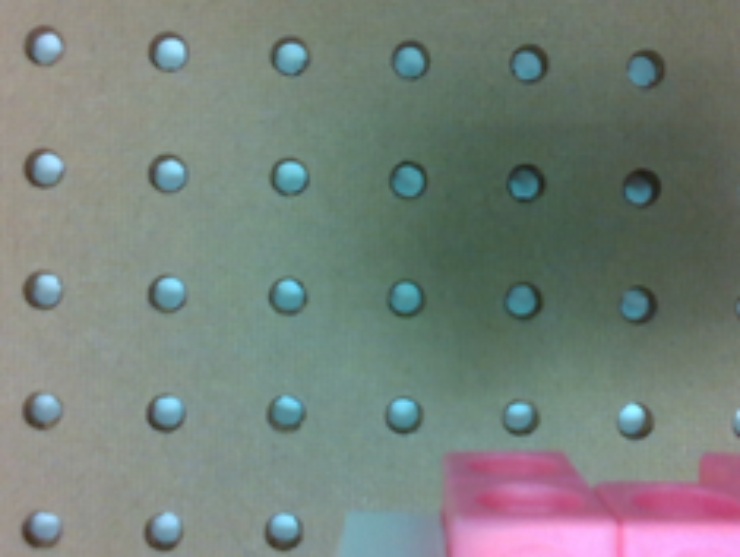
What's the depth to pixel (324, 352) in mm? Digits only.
201

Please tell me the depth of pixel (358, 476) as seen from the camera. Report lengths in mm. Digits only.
202

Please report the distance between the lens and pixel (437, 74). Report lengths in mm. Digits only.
200

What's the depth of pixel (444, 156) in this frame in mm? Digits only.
200

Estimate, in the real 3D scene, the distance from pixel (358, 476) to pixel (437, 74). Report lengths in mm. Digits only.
85

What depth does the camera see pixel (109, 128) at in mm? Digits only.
201

